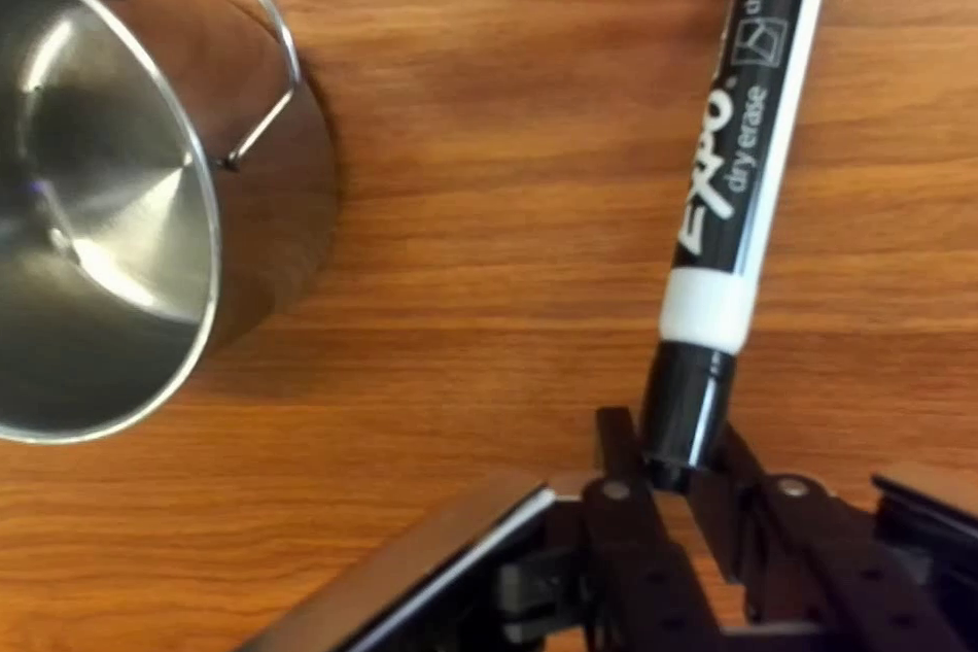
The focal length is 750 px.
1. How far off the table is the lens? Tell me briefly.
It's 0.197 metres up.
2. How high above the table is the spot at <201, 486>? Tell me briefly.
It's 0.000 metres up.
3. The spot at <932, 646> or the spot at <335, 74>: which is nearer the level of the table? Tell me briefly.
It's the spot at <335, 74>.
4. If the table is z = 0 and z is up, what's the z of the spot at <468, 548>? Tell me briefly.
Its height is 0.106 metres.
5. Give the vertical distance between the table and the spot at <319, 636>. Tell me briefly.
It's 0.127 metres up.
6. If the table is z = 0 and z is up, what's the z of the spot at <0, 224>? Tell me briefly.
Its height is 0.023 metres.
